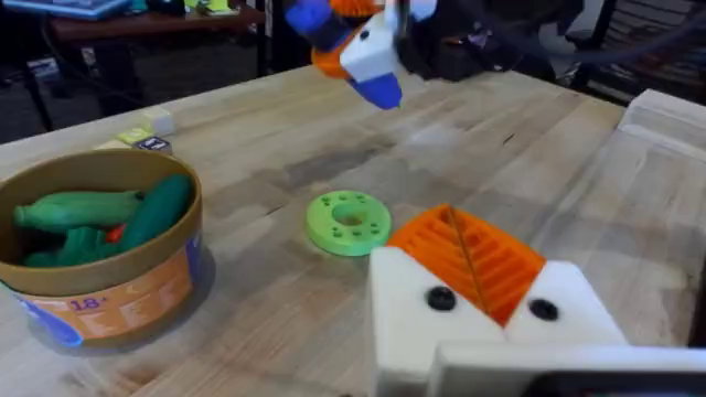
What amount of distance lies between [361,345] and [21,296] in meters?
0.227

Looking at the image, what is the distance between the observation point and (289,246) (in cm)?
39.8

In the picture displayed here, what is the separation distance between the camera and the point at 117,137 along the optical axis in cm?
47.7

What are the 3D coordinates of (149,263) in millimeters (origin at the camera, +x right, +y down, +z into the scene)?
(-126, 38, 253)

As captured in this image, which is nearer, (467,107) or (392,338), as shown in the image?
(392,338)

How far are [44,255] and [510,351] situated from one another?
1.011ft

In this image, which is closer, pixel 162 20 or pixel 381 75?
pixel 381 75

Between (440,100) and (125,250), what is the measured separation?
61.7 centimetres

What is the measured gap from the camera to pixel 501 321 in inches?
4.56

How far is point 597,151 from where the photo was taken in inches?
25.26

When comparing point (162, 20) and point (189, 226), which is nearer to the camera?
point (189, 226)

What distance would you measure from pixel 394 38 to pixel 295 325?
251mm

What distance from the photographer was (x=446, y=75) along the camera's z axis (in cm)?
82.8

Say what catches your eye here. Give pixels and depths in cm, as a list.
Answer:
- blue screwdriver (383,90): 38.0 cm
- lime-green disc (348,224): 42.4 cm
- orange-brown bucket (111,298): 25.2 cm

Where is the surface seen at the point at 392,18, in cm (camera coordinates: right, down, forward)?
(3.5, -15.0, 32.8)

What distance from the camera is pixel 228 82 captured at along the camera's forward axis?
2638 mm

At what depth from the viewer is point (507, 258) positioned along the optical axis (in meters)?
0.136

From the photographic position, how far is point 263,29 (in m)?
2.705
